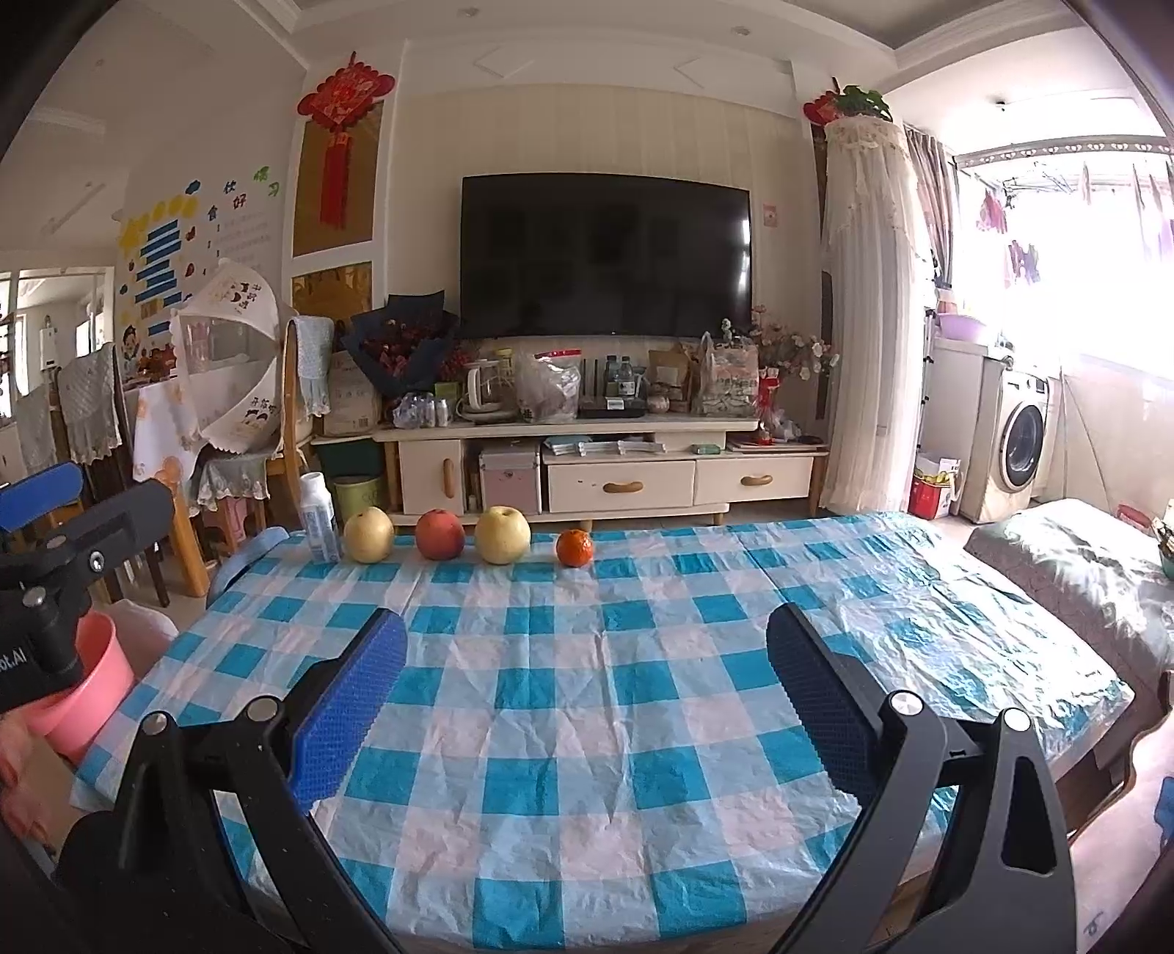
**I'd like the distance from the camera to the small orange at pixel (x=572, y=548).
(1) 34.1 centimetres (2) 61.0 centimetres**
(2)

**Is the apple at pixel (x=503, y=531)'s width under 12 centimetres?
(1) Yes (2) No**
(1)

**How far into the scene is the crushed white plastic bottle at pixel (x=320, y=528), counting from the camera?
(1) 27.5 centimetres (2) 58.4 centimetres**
(2)

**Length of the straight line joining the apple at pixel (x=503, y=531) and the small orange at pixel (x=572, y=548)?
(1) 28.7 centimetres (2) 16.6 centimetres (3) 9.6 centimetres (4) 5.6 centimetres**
(3)

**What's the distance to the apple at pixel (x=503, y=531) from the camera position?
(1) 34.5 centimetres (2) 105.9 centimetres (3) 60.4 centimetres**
(3)

